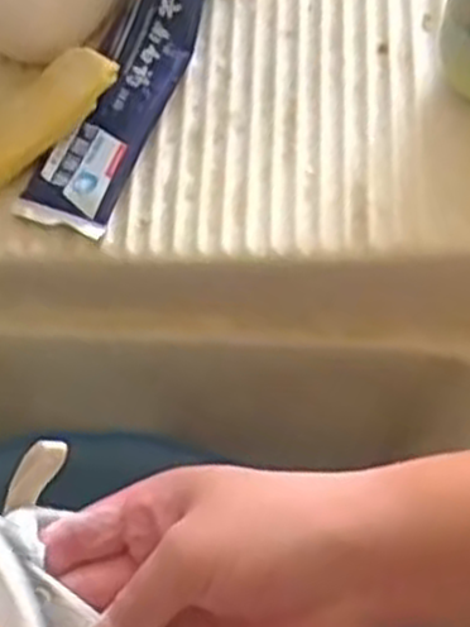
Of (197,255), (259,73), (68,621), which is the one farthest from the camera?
(259,73)

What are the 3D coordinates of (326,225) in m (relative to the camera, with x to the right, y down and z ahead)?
(0.039, -0.037, 0.436)

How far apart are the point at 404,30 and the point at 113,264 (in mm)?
180

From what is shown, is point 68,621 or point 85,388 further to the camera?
point 85,388

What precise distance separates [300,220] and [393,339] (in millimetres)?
76

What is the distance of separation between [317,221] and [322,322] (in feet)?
0.166

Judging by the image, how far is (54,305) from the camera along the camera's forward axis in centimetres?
45.4

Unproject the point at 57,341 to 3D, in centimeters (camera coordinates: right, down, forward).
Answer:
(-8.6, 1.4, 47.1)

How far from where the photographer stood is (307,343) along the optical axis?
471 mm

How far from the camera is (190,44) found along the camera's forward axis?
0.480 meters

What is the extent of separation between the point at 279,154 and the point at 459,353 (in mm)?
124

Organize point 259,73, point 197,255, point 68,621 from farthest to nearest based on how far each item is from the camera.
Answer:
point 259,73, point 197,255, point 68,621

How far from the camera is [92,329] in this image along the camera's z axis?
463 millimetres

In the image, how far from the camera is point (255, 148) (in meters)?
0.459

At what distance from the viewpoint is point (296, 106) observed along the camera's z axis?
0.468m

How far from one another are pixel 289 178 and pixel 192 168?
4.4 centimetres

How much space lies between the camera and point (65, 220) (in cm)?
43.5

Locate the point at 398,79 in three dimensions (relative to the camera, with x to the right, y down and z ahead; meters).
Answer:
(0.074, -0.106, 0.474)

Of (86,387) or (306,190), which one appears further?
(86,387)

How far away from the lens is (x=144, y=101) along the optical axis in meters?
0.462

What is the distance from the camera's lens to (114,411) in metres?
0.531

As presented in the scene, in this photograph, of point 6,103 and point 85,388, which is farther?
point 85,388

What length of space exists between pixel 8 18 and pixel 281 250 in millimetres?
164
